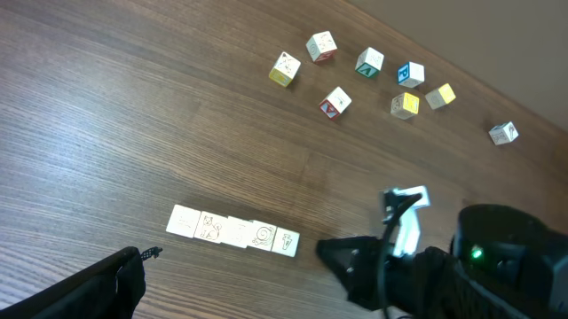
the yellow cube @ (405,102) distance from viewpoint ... 45.2cm
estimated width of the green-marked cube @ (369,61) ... 3.8cm
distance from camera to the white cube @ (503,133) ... 52.7cm
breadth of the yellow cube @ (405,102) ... 4.3cm
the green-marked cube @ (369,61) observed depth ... 44.4cm
